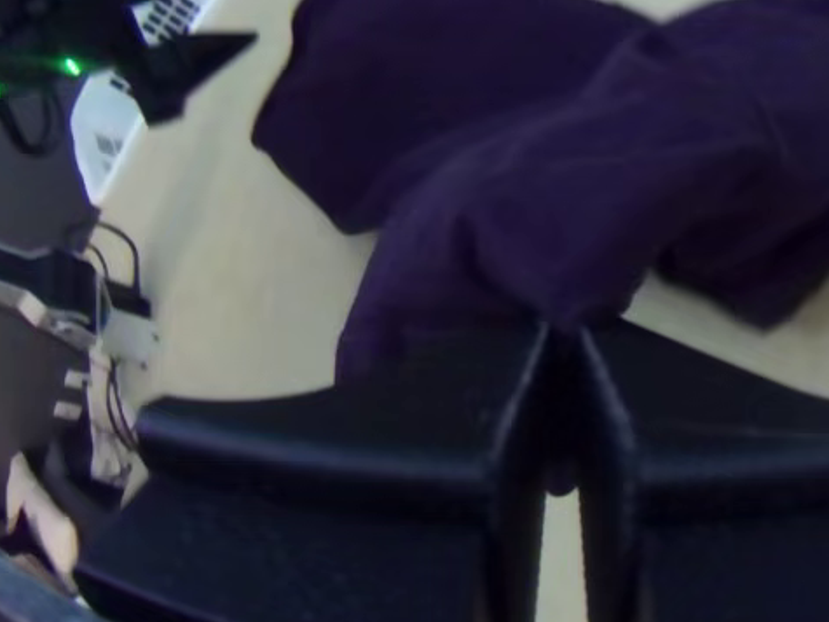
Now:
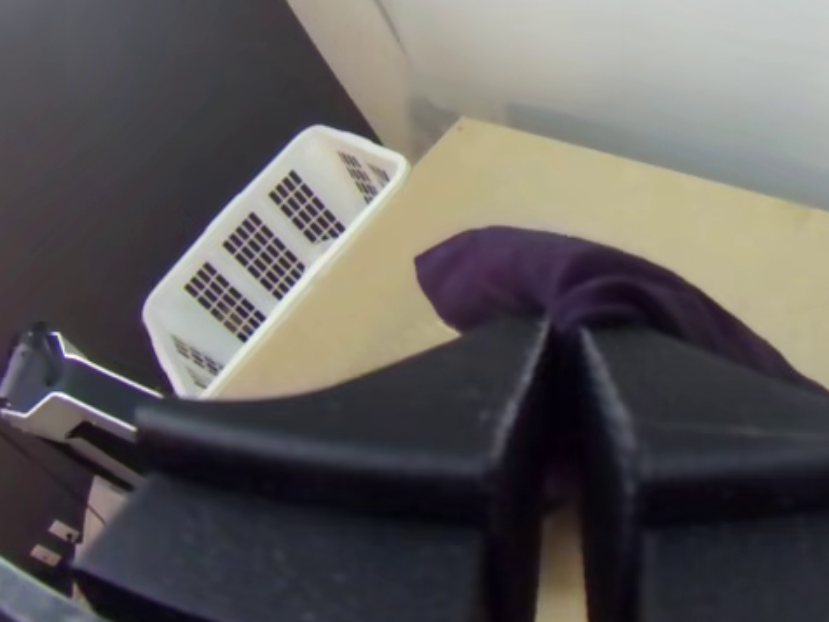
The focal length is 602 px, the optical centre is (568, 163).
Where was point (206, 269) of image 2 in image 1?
hidden
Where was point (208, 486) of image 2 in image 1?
on the gripper
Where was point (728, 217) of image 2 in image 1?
out of view
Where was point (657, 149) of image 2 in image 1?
out of view
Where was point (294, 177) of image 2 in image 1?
out of view
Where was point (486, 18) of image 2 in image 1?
out of view
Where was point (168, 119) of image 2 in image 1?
out of view
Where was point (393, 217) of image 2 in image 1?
out of view
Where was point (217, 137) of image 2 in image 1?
out of view
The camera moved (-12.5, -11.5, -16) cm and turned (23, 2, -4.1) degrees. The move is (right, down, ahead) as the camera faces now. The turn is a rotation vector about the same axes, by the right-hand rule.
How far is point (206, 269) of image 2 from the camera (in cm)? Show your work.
Match in image 1: hidden, so can't triangulate
Depth by eye ~ 105.7 cm
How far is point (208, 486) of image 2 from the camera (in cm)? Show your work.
Match in image 1: it moves with the camera, so can't triangulate
Depth by eye ~ 3.7 cm
